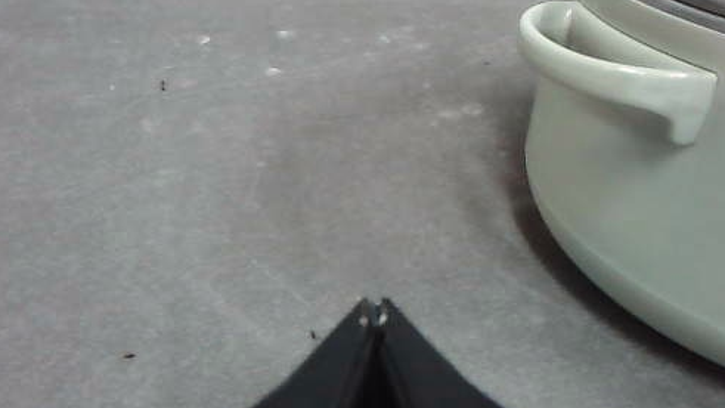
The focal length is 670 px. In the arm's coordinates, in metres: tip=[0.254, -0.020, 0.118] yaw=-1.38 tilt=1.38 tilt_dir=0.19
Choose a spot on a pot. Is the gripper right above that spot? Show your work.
Pot: at (679, 151)
Spot straight below the gripper: below the image
Gap right in the image ≈ 0.097 m
Gap up in the image ≈ 0.090 m
Image right, in the arm's axes = (cos(yaw), sin(yaw)) = (cos(-1.38), sin(-1.38)) = (0.190, -0.982)
Image up, in the arm's axes = (-sin(yaw), cos(yaw)) = (0.982, 0.190)
Move = gap right × image right + gap up × image up = 0.097 × (0.190, -0.982) + 0.090 × (0.982, 0.190) = (0.107, -0.078) m
Goal = tip + move = (0.254, -0.020) + (0.107, -0.078) = (0.361, -0.098) m
Length of the move = √(0.107² + (-0.078)²) = 0.132 m
Lined up (within 0.02 m)? 0.132 ≥ 0.02, so no
